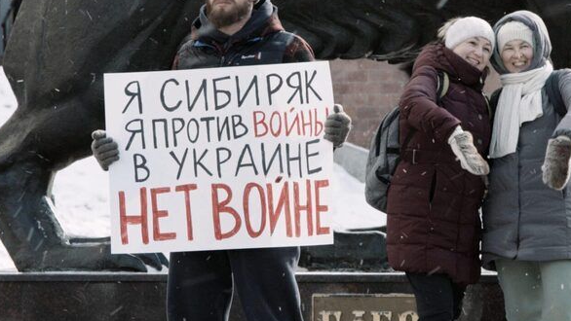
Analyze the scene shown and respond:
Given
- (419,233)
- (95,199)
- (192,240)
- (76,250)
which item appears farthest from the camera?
(95,199)

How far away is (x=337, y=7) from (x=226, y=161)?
3.80 meters

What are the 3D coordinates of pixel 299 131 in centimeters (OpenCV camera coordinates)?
(5, -9, 1111)

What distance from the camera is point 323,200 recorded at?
10.9 meters

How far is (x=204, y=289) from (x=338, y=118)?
2.28 ft

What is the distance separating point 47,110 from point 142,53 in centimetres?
54

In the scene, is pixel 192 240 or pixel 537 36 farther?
pixel 537 36

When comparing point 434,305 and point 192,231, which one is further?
point 434,305

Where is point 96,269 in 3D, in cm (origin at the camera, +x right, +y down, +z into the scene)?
(-83, 48, 1522)

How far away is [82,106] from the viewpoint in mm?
15343

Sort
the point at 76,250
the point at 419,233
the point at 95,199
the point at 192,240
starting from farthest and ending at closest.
1. the point at 95,199
2. the point at 76,250
3. the point at 419,233
4. the point at 192,240

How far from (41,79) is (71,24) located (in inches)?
13.1

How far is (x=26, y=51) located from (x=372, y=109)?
28707 mm

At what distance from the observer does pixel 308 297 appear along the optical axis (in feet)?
47.9

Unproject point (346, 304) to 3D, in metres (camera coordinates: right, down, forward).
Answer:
(0.25, 0.61, 14.53)

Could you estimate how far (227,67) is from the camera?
36.0 ft

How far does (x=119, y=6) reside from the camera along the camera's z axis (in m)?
15.1

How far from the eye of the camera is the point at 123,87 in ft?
37.4

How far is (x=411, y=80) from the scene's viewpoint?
521 inches

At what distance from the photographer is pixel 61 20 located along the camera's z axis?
1532 centimetres

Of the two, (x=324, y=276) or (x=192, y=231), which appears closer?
(x=192, y=231)

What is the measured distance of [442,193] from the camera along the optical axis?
42.7ft

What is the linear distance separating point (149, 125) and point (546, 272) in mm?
2182
